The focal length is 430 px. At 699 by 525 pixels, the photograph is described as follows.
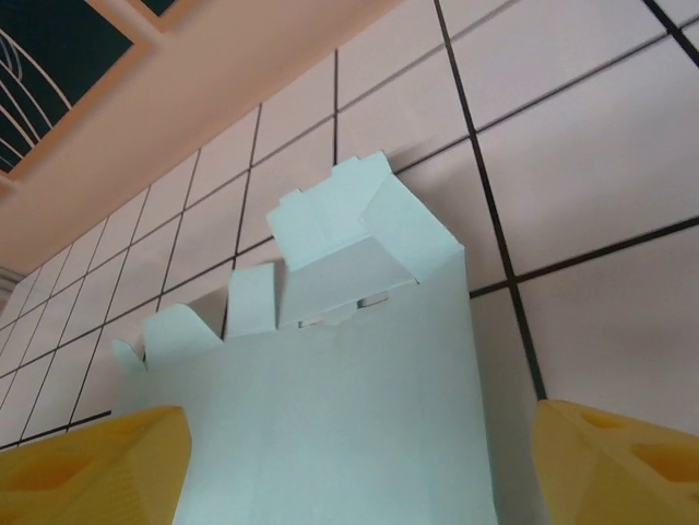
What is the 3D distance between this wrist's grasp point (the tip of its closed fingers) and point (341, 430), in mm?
124

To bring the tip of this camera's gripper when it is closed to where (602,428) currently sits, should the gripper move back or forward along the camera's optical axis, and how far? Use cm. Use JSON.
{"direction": "back", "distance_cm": 1.8}

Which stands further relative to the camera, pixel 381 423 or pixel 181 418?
pixel 381 423

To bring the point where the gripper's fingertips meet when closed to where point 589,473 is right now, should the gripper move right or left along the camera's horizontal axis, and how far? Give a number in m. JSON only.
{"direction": "right", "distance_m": 0.038}

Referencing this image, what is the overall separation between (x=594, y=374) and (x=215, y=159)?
0.41m

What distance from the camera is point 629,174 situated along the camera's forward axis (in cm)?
18.1

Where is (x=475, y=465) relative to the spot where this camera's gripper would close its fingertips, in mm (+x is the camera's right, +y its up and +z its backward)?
(46, -42, -72)

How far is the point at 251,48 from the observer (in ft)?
1.44

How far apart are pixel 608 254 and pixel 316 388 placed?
152 millimetres

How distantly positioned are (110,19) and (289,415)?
42.3cm

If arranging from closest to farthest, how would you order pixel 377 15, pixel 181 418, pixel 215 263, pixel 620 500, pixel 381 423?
pixel 620 500 → pixel 181 418 → pixel 381 423 → pixel 215 263 → pixel 377 15

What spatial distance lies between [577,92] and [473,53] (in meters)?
0.09

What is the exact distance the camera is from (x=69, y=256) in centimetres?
62.5

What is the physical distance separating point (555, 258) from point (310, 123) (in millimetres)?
253

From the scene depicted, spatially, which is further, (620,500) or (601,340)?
(601,340)

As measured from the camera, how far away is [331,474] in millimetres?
201

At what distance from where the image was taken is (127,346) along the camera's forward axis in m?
0.35

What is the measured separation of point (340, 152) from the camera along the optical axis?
32.2 cm

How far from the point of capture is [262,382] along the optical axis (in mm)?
256

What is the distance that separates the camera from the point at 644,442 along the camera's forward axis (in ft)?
0.23

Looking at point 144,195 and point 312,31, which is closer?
point 312,31

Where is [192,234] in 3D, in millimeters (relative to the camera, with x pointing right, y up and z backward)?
(-148, 31, -409)

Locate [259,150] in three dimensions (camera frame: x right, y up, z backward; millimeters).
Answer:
(-85, 110, -406)

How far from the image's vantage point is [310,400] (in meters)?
0.23

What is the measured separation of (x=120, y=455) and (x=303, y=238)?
0.21 meters

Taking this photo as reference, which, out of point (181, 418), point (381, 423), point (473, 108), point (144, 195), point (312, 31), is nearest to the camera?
point (181, 418)

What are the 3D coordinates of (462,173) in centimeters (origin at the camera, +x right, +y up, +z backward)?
(6.3, 5.2, -23.8)
